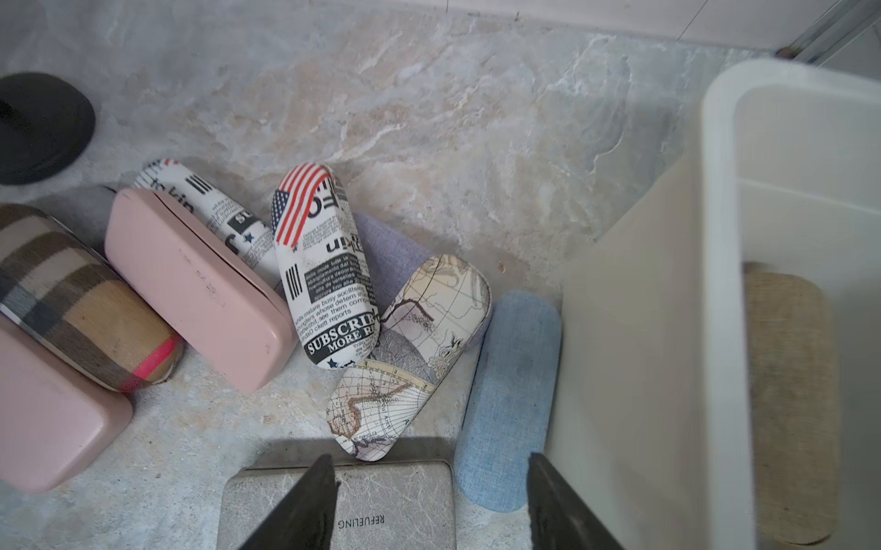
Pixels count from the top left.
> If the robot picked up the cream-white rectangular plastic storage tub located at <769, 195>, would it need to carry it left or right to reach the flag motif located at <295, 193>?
left
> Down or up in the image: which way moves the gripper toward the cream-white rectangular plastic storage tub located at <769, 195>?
up
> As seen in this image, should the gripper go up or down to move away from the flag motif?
down
